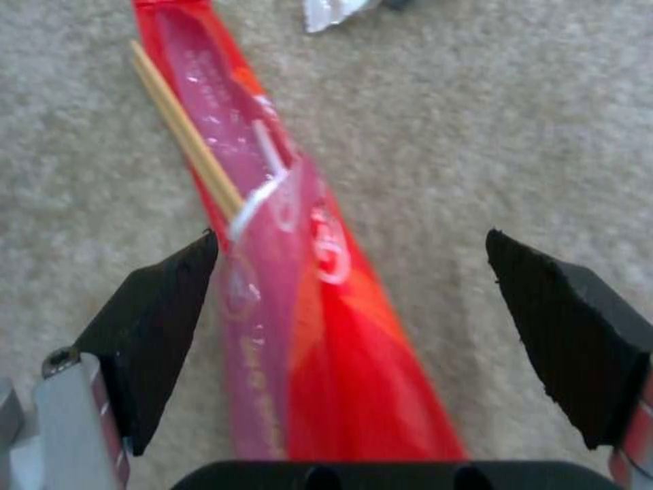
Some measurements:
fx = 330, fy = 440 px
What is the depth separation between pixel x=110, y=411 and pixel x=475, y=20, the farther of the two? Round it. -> About 11 centimeters
